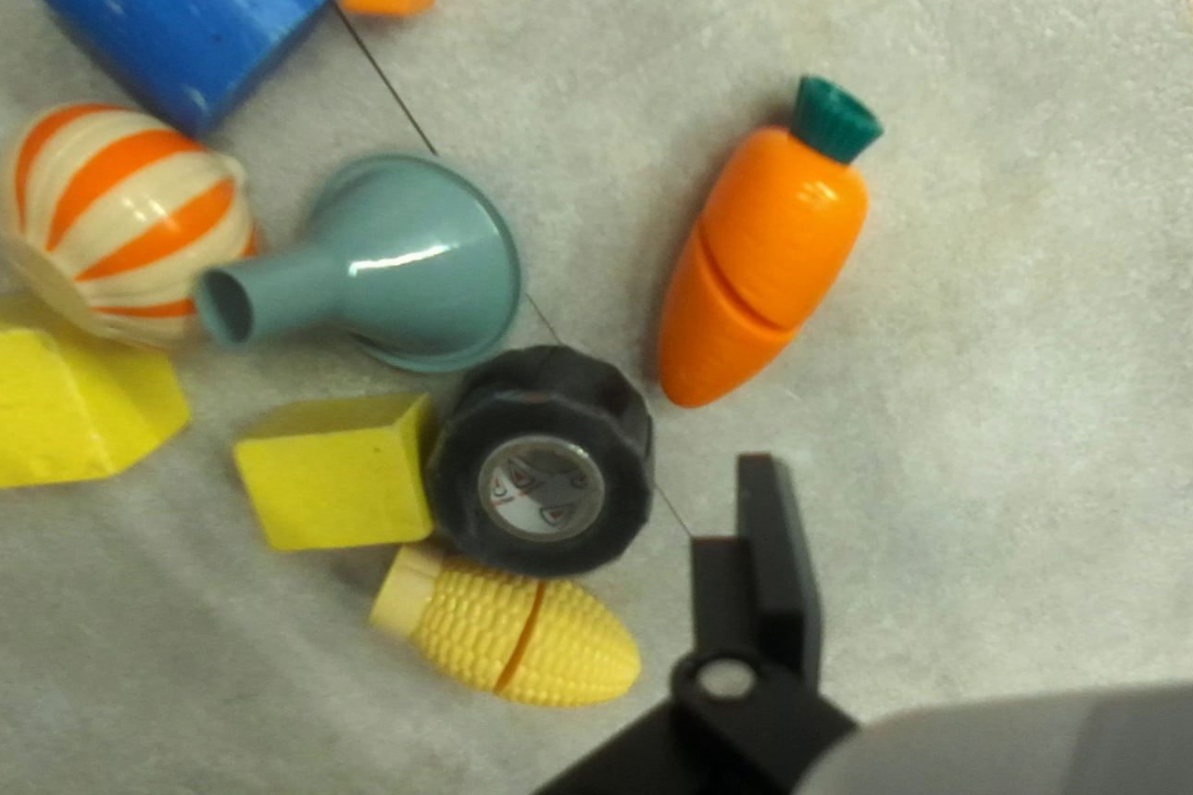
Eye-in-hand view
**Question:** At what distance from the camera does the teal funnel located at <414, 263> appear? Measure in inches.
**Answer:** 8.7 in.

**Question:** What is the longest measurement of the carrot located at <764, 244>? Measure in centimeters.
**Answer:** 8.0 cm.

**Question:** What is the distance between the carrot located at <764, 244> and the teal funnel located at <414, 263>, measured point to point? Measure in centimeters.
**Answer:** 7.7 cm.

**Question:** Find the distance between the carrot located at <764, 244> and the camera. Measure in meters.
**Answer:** 0.214 m.

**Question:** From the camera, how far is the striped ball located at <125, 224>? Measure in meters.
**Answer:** 0.193 m.

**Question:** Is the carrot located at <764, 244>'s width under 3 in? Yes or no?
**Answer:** Yes.

